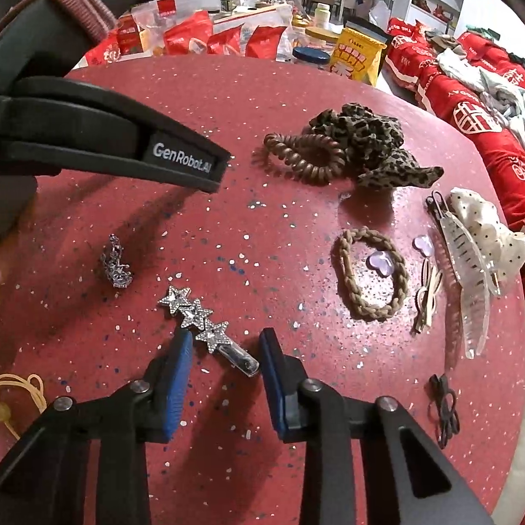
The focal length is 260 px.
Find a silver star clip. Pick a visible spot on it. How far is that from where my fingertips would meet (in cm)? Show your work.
Where the fingertips would meet: at (225, 343), depth ≈ 12.9 cm
Silver star clip: at (194, 314), depth ≈ 13.2 cm
Ahead = object depth − fingertip depth = 13.2 − 12.9 = 0.3 cm
Right of the fingertips ≈ -1.6 cm
Down from the fingertips ≈ -1.5 cm
Straight-line distance = √(ahead² + right² + down²) = √(0.3² + (-1.6)² + (-1.5)²) = 2.2 cm
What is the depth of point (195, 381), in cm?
12.1
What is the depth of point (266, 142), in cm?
17.0
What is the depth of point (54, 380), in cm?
11.9
